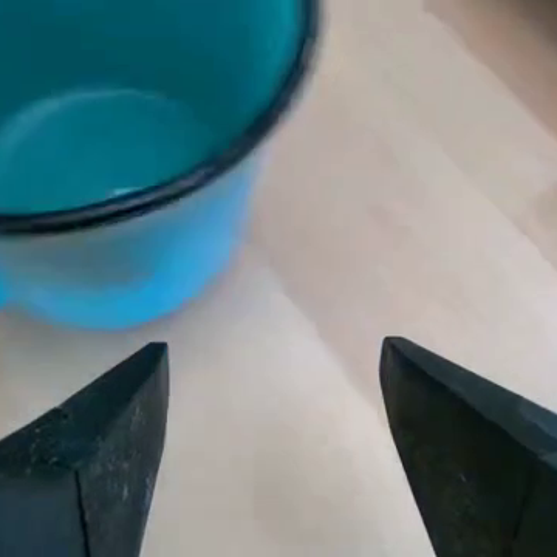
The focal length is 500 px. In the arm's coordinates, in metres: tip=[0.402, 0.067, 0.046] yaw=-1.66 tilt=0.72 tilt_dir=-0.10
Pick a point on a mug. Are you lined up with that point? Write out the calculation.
Mug: pixel (44, 126)
Spot straight below the gripper: (256, 398)
Gap right in the picture ~ -0.078 m
Gap up in the picture ~ 0.095 m
Picture right, in the arm's axes = (cos(yaw), sin(yaw)) = (cos(-1.66), sin(-1.66)) = (-0.089, -0.996)
Picture up, in the arm's axes = (-sin(yaw), cos(yaw)) = (0.996, -0.089)
Move = gap right * picture right + gap up * picture up = -0.078 * (-0.089, -0.996) + 0.095 * (0.996, -0.089) = (0.102, 0.069) m
Target = tip + move = (0.402, 0.067) + (0.102, 0.069) = (0.504, 0.136) m
Distance to move = sqrt(0.102**2 + 0.069**2) = 0.123 m
Lined up (within 0.02 m)? 0.123 >= 0.02, so no
